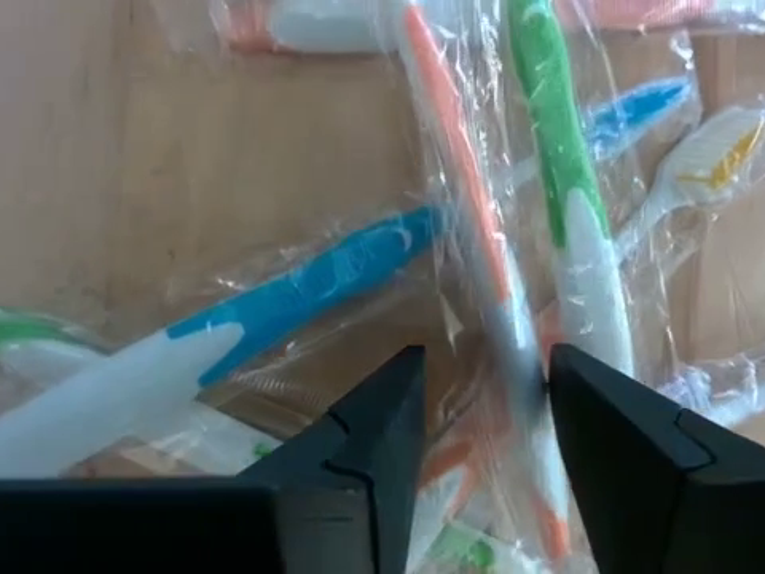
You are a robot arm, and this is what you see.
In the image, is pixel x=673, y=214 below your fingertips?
no
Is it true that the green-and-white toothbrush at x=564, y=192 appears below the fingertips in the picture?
no
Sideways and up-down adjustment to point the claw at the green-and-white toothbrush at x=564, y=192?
1.4 cm right, 3.5 cm up
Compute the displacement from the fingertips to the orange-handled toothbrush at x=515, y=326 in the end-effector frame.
0.3 cm right, 0.9 cm up, 0.2 cm forward
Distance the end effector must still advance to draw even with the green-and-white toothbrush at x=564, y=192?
approximately 1.6 cm
